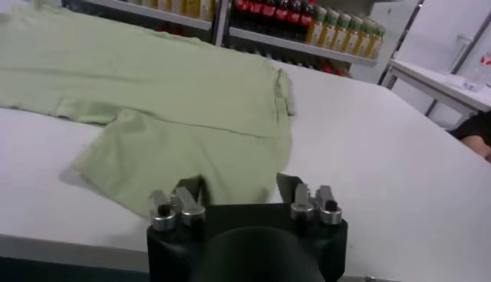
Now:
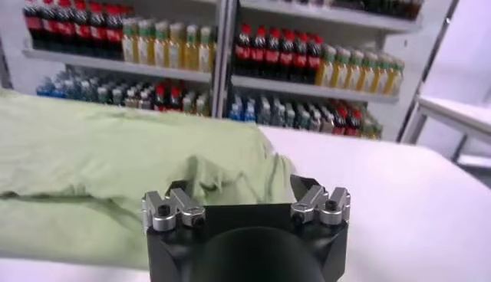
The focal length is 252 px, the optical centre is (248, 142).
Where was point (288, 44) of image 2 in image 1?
[284, 0]
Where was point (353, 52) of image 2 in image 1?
[341, 15]
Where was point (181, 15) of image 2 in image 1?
out of view
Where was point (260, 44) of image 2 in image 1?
out of view
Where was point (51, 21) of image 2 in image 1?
out of view
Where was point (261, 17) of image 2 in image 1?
out of view
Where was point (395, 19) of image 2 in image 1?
out of view
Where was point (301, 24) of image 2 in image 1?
out of view
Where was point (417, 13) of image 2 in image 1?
out of view
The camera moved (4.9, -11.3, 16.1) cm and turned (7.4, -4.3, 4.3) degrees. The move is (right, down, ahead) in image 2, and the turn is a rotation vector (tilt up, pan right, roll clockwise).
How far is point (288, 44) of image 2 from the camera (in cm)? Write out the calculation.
Match in image 1: (284, 0)
Lens distortion: small
Without the rotation = (284, 0) rotated by (-7.4, 4.3, -4.3) degrees = (292, 36)
Parallax in y = 36 - 44 = -8 px, too small to triangulate
Depth by eye: about 122.2 cm
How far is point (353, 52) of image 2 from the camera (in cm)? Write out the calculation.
Match in image 1: (341, 15)
Lens distortion: small
Without the rotation = (341, 15) rotated by (-7.4, 4.3, -4.3) degrees = (349, 44)
Parallax in y = 44 - 52 = -8 px, too small to triangulate
Depth by eye: about 124.3 cm
